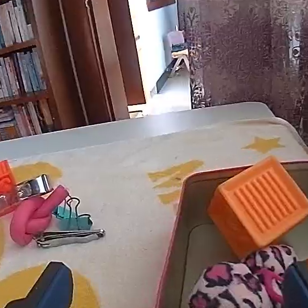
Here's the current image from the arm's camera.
Prompt: Which is the closer of the two, the leopard plush at (230, 305) or the lighter orange cube at (259, 212)?
(A) the leopard plush
(B) the lighter orange cube
Response: A

Prompt: To grasp the lighter orange cube at (259, 212), what opening width is needed?
(A) 391 mm
(B) 123 mm
(C) 219 mm
(D) 69 mm
Response: D

